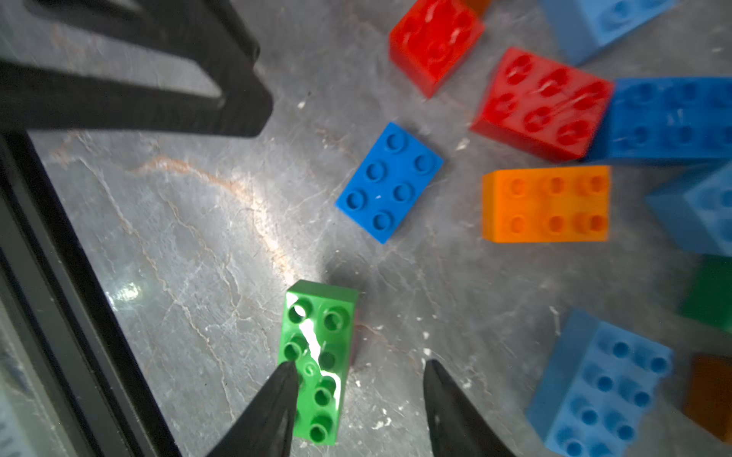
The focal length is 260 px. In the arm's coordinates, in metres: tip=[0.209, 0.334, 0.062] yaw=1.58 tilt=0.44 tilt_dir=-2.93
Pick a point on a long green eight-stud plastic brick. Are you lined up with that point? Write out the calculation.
Long green eight-stud plastic brick: pixel (332, 340)
Where the gripper would land: (369, 317)
Offset right in the image ≈ -0.015 m
Offset up in the image ≈ 0.004 m
Image right, in the arm's axes = (cos(yaw), sin(yaw)) = (cos(1.58), sin(1.58)) = (-0.009, 1.000)
Image up, in the arm's axes = (-sin(yaw), cos(yaw)) = (-1.000, -0.009)
Move = offset right × image right + offset up × image up = -0.015 × (-0.009, 1.000) + 0.004 × (-1.000, -0.009) = (-0.004, -0.015) m
New position = tip + move = (0.209, 0.334) + (-0.004, -0.015) = (0.205, 0.319) m
Length of the move = √((-0.004)² + (-0.015)²) = 0.016 m
Lined up (within 0.02 m)? 0.016 < 0.02, so yes
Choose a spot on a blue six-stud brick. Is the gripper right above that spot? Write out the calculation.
Blue six-stud brick: pixel (389, 181)
Where the gripper would land: (369, 317)
Offset right in the image ≈ 0.010 m
Offset up in the image ≈ 0.071 m
Image right, in the arm's axes = (cos(yaw), sin(yaw)) = (cos(1.58), sin(1.58)) = (-0.009, 1.000)
Image up, in the arm's axes = (-sin(yaw), cos(yaw)) = (-1.000, -0.009)
Move = offset right × image right + offset up × image up = 0.010 × (-0.009, 1.000) + 0.071 × (-1.000, -0.009) = (-0.071, 0.009) m
New position = tip + move = (0.209, 0.334) + (-0.071, 0.009) = (0.138, 0.343) m
Length of the move = √((-0.071)² + 0.009²) = 0.072 m
Lined up (within 0.02 m)? 0.072 ≥ 0.02, so no
